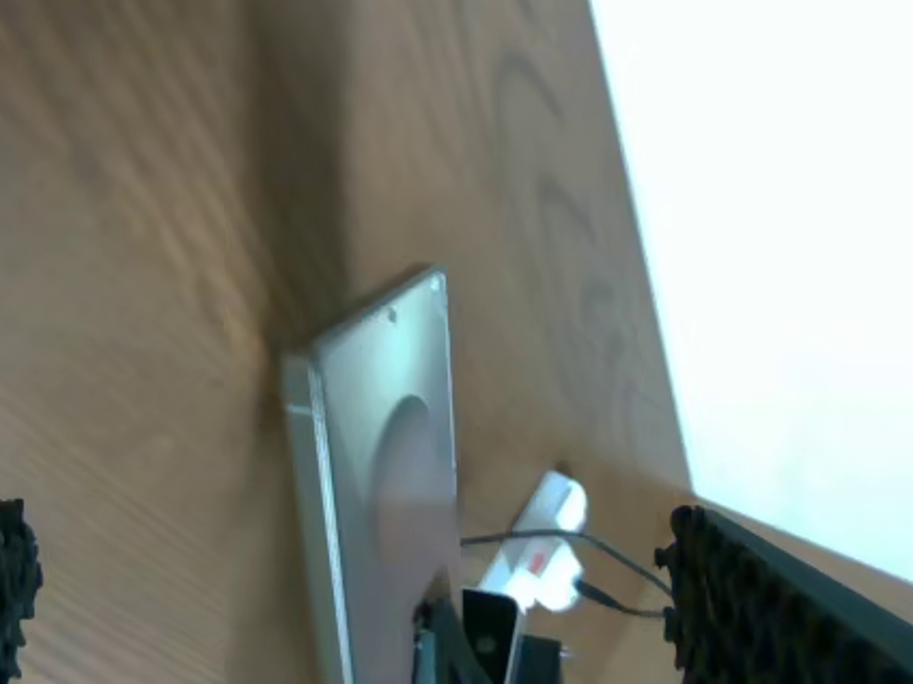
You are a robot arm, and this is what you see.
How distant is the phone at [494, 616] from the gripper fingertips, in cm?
21.9 centimeters.
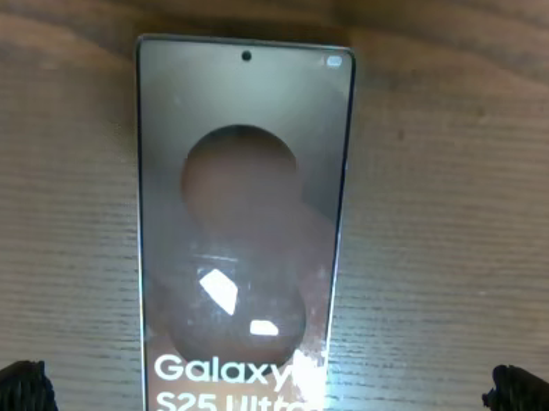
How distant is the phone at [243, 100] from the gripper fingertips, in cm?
10.3 centimeters.
